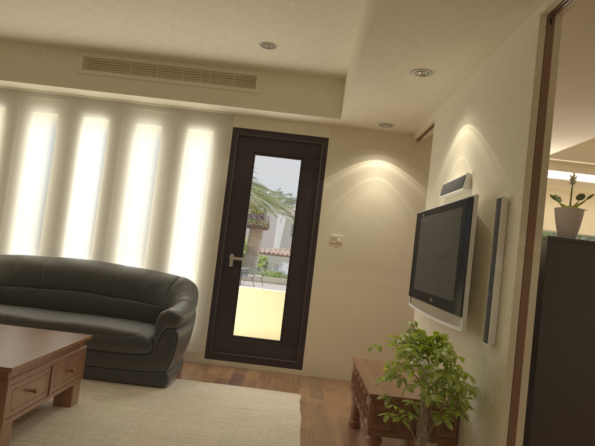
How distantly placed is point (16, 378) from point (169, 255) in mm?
2595

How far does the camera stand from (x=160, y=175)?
211 inches

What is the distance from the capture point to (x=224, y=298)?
5.34 m

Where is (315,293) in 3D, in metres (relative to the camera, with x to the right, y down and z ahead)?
(0.18, 0.73, 5.31)

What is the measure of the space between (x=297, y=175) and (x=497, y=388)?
11.0 feet

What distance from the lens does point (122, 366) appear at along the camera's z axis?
425 cm

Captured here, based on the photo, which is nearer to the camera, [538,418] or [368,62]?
[538,418]

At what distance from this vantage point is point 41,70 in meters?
5.14

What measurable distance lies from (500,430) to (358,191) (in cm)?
324

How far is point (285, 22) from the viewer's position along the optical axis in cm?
399

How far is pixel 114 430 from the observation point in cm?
326

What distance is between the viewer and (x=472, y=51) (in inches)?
124

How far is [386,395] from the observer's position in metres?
2.78

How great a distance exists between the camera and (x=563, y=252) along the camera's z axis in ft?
8.87

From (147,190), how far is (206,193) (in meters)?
0.62

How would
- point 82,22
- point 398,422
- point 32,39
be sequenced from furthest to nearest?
point 32,39, point 82,22, point 398,422

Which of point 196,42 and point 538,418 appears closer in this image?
point 538,418

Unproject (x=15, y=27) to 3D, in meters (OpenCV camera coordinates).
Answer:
(-2.60, -1.81, 4.74)

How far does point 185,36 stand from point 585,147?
4423mm

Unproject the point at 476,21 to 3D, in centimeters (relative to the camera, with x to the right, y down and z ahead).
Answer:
(96, -108, 277)

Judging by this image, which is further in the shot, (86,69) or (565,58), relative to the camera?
(86,69)

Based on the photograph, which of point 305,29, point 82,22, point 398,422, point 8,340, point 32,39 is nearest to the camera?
point 398,422

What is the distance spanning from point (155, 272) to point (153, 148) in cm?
130
